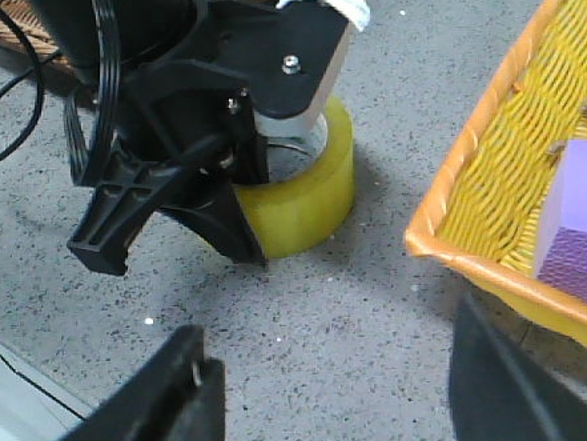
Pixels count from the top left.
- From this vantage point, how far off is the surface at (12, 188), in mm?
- 437 millimeters
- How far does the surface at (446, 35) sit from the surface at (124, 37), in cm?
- 32.0 centimeters
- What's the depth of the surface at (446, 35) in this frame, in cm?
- 50.2 centimeters
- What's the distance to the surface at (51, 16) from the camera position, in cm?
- 24.8 centimeters
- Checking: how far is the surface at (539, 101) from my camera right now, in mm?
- 391 millimeters
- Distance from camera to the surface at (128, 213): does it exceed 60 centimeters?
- no
